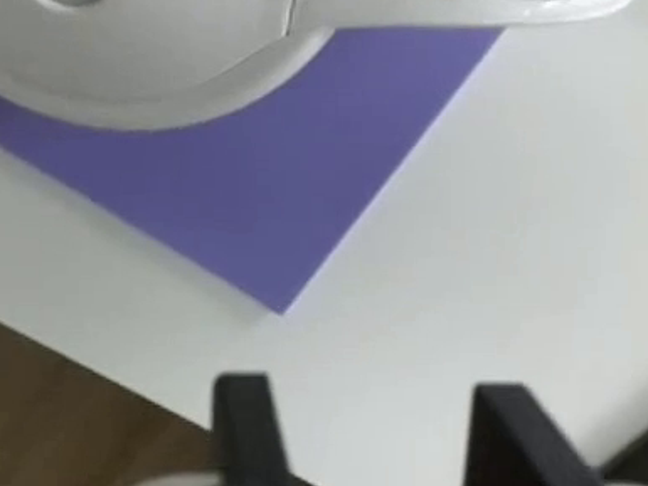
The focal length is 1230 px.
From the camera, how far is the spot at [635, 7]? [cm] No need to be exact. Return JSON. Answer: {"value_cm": 43}
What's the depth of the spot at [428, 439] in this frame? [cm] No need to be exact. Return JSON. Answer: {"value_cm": 55}
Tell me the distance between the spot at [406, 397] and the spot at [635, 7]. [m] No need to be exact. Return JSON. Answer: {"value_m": 0.19}
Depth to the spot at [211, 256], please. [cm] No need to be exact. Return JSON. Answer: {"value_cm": 51}
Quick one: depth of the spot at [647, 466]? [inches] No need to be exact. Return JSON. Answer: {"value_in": 21}
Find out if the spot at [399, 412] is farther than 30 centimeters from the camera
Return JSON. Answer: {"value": true}
